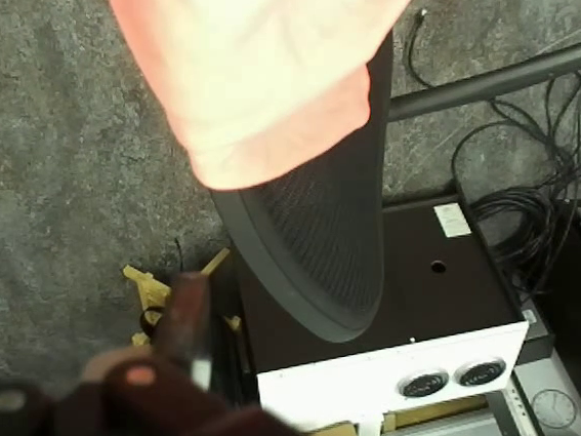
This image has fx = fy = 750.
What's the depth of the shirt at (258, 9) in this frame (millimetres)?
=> 322 mm
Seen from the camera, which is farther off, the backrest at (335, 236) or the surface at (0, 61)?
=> the surface at (0, 61)
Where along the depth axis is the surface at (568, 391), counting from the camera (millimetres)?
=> 2214 mm
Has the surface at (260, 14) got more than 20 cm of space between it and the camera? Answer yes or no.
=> yes
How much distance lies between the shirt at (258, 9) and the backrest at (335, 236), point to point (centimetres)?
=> 25.7 cm
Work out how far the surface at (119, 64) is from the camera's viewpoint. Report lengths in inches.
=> 62.0 in
